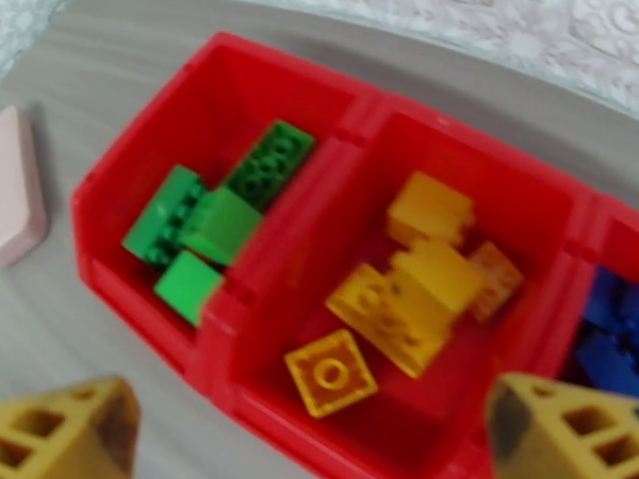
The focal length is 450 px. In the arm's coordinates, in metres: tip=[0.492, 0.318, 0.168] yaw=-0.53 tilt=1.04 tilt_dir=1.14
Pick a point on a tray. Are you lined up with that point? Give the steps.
Tray: pixel (234, 296)
Going straight down, the gripper lands at: (369, 419)
Error right in the image ≈ -0.049 m
Error up in the image ≈ 0.051 m
Image right, in the arm's axes = (cos(yaw), sin(yaw)) = (cos(-0.53), sin(-0.53)) = (0.863, -0.506)
Image up, in the arm's axes = (-sin(yaw), cos(yaw)) = (0.506, 0.863)
Move = error right × image right + error up × image up = -0.049 × (0.863, -0.506) + 0.051 × (0.506, 0.863) = (-0.016, 0.069) m
New position = tip + move = (0.492, 0.318) + (-0.016, 0.069) = (0.476, 0.387) m
Length of the move = √((-0.016)² + 0.069²) = 0.071 m
Lined up (within 0.02 m)? 0.071 ≥ 0.02, so no
